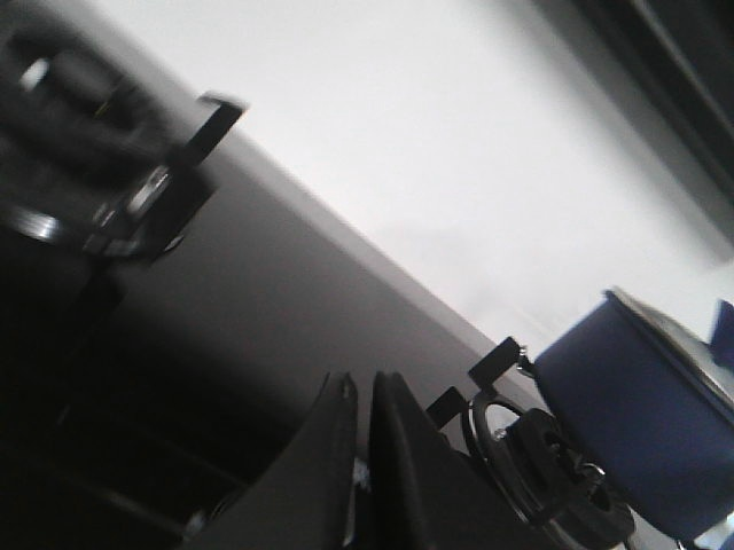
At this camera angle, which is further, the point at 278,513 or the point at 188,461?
the point at 188,461

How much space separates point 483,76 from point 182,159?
0.386 meters

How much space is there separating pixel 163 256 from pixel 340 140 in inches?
12.29

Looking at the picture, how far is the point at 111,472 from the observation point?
0.184 metres

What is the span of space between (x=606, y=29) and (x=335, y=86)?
24.8 cm

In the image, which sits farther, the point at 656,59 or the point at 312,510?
the point at 656,59

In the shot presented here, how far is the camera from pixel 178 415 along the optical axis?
221 mm

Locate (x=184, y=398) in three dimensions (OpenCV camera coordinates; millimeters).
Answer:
(-74, 59, 230)

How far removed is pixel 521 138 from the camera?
58.9 centimetres

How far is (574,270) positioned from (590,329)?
28.0 centimetres

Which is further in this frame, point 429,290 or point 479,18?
point 429,290

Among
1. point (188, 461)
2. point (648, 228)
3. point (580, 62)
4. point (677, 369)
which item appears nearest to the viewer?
point (188, 461)

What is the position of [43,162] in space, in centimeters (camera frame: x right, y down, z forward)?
(-14.3, -4.0, 25.2)

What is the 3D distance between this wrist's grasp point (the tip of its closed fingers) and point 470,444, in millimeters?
313

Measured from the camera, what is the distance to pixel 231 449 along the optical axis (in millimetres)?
229

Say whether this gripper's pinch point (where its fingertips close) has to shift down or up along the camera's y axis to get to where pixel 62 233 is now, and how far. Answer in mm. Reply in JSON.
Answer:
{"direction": "up", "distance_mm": 41}

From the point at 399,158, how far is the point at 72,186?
1.223 ft

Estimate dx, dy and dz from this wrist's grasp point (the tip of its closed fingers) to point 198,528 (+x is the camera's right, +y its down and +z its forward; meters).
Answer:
(-0.057, 0.060, 0.077)

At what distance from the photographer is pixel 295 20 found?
1.695 feet

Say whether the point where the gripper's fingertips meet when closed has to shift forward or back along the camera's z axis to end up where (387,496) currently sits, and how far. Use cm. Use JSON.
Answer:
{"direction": "back", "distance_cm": 4.1}

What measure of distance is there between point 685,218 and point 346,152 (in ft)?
1.294

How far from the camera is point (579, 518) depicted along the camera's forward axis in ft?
1.260

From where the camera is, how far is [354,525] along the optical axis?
225 millimetres

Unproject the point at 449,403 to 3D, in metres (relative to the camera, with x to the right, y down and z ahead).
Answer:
(0.062, 0.116, 0.435)

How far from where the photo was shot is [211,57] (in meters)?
0.524

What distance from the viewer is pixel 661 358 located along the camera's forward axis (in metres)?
0.349

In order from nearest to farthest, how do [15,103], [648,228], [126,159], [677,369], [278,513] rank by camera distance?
[278,513] → [15,103] → [126,159] → [677,369] → [648,228]
